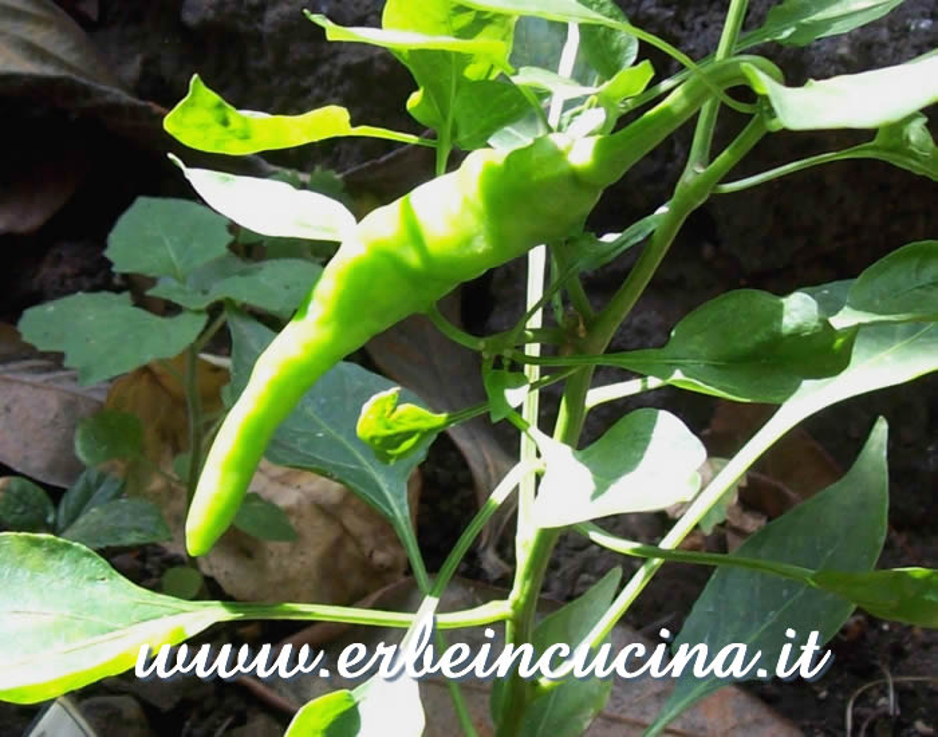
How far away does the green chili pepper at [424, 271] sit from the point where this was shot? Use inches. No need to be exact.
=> About 10 in.
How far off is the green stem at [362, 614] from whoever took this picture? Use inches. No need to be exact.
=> About 12 in.
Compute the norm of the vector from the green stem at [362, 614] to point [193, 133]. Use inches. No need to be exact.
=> About 4 in.
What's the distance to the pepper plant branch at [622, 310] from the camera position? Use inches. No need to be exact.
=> About 11 in.
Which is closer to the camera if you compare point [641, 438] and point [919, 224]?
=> Point [641, 438].
